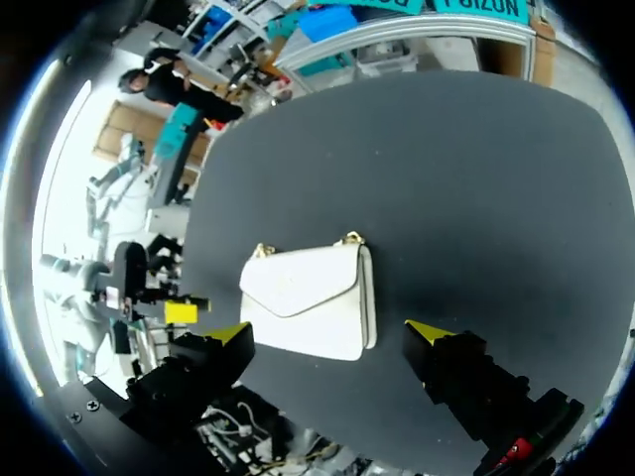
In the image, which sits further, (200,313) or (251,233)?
(200,313)

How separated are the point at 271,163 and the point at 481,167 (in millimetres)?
395

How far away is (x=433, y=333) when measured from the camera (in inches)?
3.41

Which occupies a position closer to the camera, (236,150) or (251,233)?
(251,233)

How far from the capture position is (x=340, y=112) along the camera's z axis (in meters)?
0.344

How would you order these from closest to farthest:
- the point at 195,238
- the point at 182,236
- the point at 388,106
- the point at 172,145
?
the point at 388,106, the point at 195,238, the point at 172,145, the point at 182,236

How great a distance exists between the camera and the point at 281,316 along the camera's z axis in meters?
0.257

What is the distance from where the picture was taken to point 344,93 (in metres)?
0.348

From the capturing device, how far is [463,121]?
22.4cm

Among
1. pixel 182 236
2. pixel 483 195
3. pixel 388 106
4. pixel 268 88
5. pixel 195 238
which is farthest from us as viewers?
pixel 182 236

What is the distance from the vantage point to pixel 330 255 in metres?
0.245

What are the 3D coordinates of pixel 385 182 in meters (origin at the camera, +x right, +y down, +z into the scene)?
(0.080, -0.089, 0.279)

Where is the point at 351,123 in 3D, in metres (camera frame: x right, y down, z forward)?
(0.041, -0.218, 0.326)

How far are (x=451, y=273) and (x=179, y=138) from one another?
1.532 meters

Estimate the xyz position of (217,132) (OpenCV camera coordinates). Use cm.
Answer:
(-79.9, -82.2, 119.9)

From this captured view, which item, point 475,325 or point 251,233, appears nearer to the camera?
point 475,325

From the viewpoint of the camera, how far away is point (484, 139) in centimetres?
20.6

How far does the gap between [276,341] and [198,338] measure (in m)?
0.206

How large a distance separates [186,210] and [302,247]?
8.814 feet

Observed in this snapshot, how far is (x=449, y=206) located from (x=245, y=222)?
0.389 m

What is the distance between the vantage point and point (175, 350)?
0.203ft

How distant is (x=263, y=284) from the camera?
0.930 ft

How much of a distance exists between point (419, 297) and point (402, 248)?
6.5 centimetres
